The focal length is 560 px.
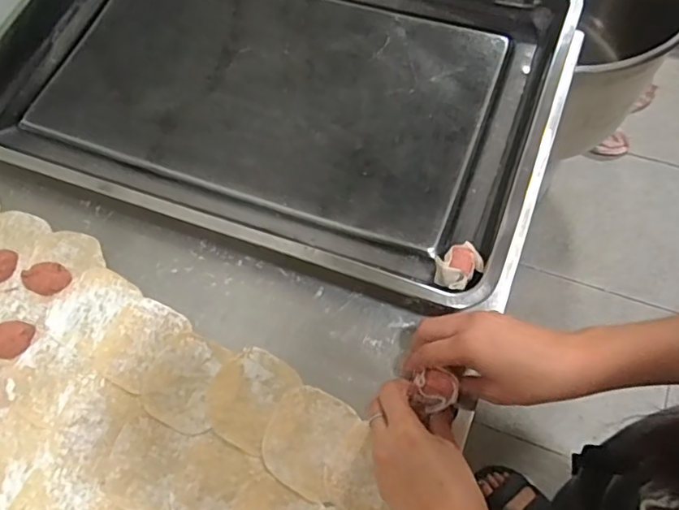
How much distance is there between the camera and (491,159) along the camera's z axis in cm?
54.3

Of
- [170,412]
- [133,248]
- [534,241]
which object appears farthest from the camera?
[534,241]

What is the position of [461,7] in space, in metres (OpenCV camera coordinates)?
(0.138, -0.279, 0.627)

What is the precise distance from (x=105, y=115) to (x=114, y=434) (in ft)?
1.123

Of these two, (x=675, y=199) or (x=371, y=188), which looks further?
(x=675, y=199)

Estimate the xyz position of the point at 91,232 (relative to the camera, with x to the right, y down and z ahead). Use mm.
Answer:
(-246, -22, 551)

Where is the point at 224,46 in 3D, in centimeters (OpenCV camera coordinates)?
(-13.2, -23.9, 63.6)

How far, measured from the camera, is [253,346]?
48.8cm

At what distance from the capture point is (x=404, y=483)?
1.206 ft

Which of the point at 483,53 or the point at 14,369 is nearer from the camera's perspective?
the point at 14,369

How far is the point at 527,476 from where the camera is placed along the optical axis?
3.713ft

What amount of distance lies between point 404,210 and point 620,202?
104.3cm

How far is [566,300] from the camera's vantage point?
130.0 cm

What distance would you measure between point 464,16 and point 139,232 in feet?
1.385

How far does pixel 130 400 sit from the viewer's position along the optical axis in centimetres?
47.6

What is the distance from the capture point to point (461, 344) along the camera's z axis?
39.5 centimetres

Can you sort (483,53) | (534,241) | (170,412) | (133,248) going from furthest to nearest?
1. (534,241)
2. (483,53)
3. (133,248)
4. (170,412)

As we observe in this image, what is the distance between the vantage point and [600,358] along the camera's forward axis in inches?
14.48

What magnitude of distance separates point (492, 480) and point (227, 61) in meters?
0.934

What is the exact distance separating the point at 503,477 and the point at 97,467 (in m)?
0.886

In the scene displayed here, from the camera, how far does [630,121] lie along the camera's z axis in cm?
144.2

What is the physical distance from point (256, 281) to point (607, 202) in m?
1.126

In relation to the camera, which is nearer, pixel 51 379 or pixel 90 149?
pixel 51 379
